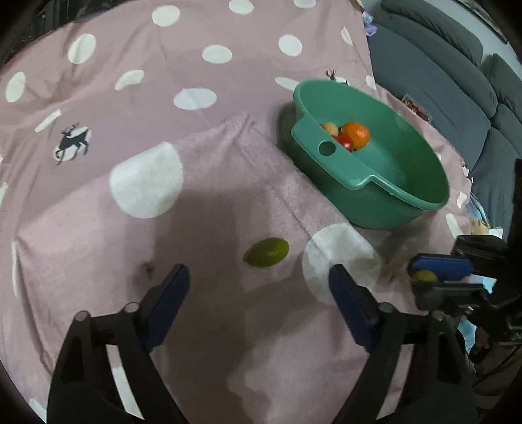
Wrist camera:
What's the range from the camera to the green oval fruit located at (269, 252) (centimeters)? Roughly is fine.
14 centimeters.
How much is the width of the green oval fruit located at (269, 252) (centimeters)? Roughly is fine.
2 centimeters.
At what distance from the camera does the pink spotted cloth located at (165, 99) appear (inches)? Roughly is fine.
10 inches.
